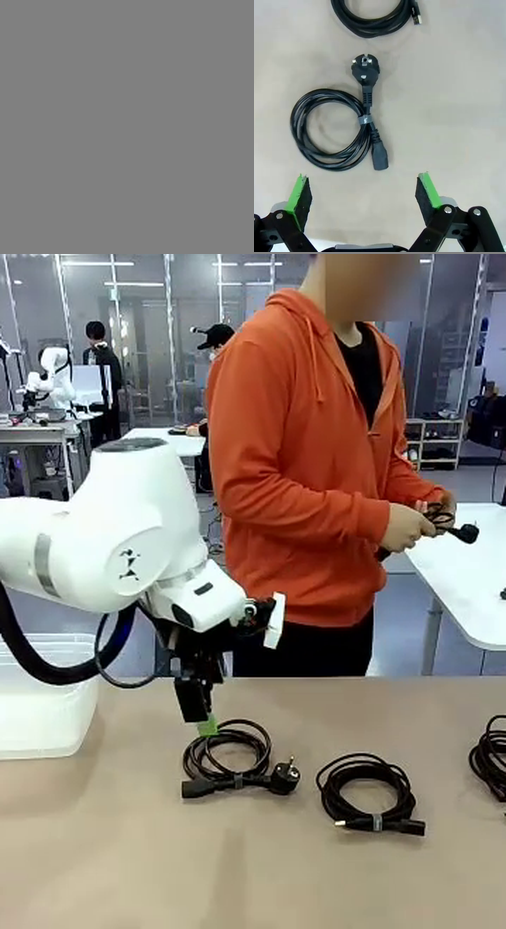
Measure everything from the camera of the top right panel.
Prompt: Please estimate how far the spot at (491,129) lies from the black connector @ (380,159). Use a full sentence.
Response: Measured in 3D, the distance from the spot at (491,129) to the black connector @ (380,159) is 184 mm.

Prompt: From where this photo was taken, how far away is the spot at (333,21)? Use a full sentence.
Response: From where the picture was taken, the spot at (333,21) is about 252 mm away.

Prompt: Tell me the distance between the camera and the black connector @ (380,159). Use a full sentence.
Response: The z-distance from the camera to the black connector @ (380,159) is 272 mm.

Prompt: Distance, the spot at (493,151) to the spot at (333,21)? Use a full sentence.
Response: distance from the spot at (493,151) to the spot at (333,21) is roughly 325 mm

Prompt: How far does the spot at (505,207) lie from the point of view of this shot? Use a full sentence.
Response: By my estimate, the spot at (505,207) is 297 mm from the camera.

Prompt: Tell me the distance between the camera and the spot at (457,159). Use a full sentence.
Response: The depth at the spot at (457,159) is 282 mm.

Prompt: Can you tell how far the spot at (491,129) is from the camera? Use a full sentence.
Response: The spot at (491,129) appears at a camera distance of 268 mm.

